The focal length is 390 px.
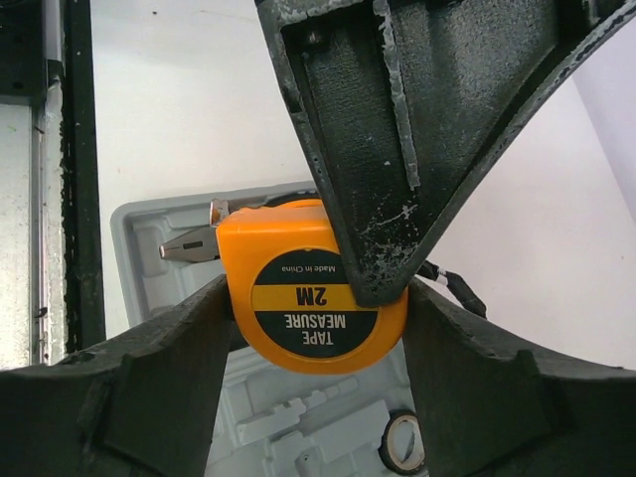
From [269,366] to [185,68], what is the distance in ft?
0.865

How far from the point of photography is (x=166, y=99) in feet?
1.063

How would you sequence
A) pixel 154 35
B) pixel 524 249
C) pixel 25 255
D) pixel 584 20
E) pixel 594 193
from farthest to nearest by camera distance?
pixel 594 193 → pixel 524 249 → pixel 154 35 → pixel 25 255 → pixel 584 20

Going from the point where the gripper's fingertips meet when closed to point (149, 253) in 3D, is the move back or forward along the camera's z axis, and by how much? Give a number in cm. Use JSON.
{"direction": "forward", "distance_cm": 12.3}

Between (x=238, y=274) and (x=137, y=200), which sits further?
(x=137, y=200)

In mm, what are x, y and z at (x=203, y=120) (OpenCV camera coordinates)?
(-101, -101, 332)

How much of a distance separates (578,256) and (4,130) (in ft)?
1.972

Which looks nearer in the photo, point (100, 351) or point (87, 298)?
point (100, 351)

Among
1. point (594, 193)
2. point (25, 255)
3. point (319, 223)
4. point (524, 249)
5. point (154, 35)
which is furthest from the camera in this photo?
point (594, 193)

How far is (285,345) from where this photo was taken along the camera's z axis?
0.131 m

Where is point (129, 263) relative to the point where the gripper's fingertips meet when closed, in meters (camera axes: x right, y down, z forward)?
(-0.122, 0.000, 0.101)

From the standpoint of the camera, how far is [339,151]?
9.6 cm

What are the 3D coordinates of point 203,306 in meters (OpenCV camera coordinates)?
(-0.033, 0.019, 0.108)

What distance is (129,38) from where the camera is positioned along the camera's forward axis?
1.075 feet

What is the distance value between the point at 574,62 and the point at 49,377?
105 millimetres

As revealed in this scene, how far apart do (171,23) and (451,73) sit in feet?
1.146

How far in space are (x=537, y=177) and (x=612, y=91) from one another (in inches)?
9.85

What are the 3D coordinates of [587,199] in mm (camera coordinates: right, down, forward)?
(377, -55, 544)

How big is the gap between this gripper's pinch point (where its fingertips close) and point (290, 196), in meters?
0.178

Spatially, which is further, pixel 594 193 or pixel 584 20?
pixel 594 193

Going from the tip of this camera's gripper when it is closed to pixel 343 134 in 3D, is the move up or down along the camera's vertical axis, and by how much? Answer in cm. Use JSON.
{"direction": "up", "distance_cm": 4.2}

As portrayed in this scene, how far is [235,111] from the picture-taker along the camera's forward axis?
34.8 centimetres

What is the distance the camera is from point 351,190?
100mm

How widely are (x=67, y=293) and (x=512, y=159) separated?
1.644ft

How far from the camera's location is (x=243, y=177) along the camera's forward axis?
0.331 m

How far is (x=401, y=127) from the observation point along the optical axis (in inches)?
3.55

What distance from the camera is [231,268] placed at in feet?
0.408
